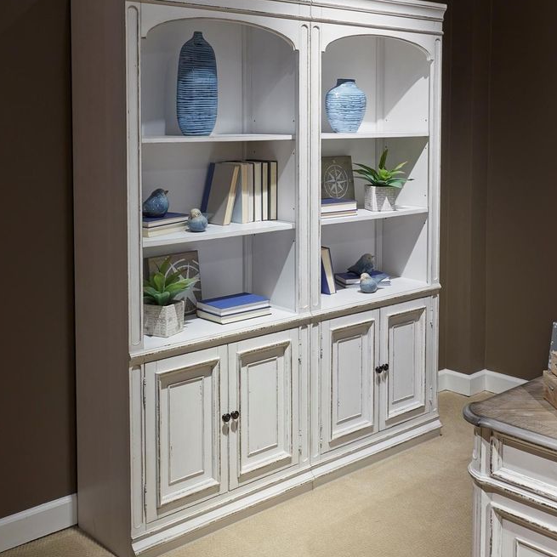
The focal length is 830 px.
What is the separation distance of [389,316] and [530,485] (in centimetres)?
169

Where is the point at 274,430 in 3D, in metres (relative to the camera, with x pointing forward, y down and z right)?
(3.23, 0.59, -0.02)

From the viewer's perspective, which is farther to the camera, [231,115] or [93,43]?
[231,115]

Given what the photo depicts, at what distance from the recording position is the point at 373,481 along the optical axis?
136 inches

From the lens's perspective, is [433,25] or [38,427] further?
[433,25]

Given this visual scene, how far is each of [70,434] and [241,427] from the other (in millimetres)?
629

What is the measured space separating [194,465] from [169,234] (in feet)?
2.74

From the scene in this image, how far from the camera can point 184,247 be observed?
3242mm

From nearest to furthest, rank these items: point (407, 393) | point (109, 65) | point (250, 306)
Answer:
point (109, 65) < point (250, 306) < point (407, 393)

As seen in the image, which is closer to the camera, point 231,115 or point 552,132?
point 231,115

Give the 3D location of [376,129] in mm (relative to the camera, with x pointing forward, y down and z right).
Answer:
(3926, -710, 466)

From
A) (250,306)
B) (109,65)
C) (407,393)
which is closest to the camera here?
(109,65)

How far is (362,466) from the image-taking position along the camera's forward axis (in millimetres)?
3592

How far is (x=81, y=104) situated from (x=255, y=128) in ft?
2.58

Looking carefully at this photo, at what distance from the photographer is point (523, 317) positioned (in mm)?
4334

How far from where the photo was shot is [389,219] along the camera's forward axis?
12.9ft

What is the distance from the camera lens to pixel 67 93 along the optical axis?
2.87 meters

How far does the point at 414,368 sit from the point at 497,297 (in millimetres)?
898

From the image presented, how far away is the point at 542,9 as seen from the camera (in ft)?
13.2

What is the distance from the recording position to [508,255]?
4.35m

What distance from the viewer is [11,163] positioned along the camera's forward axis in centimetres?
277

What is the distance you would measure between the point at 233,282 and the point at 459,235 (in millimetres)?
1532

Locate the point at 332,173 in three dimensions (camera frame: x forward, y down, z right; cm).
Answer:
(374, -48, 24)
